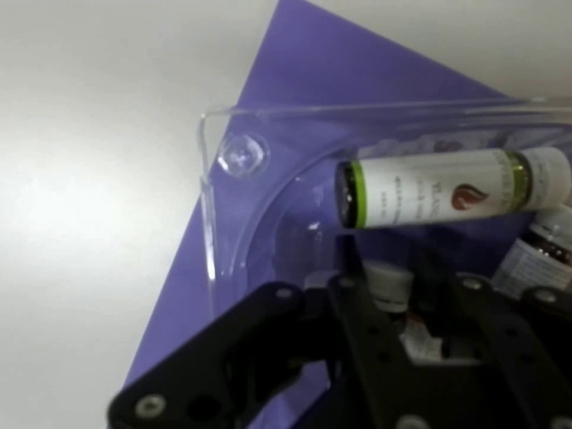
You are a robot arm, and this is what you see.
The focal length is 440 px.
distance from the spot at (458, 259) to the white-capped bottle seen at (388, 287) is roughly 5.6 cm
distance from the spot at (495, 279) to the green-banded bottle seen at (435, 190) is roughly 5.6 cm
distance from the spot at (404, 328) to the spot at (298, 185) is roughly 7.2 cm
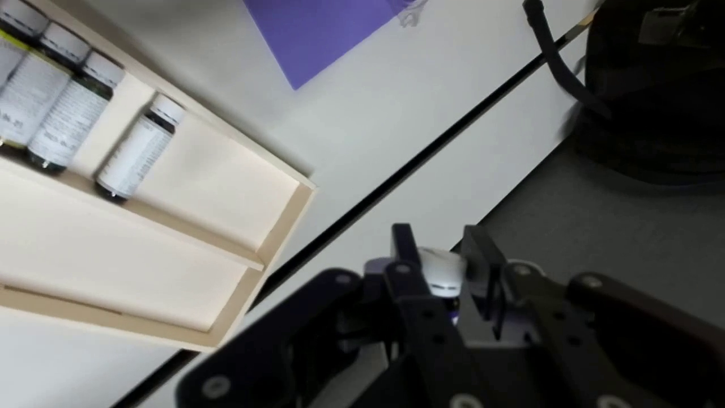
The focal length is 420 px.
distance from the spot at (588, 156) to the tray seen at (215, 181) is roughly 56.6 cm
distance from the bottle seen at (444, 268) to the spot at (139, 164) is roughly 23.6 cm
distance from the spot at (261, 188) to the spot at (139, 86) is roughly 12.9 cm
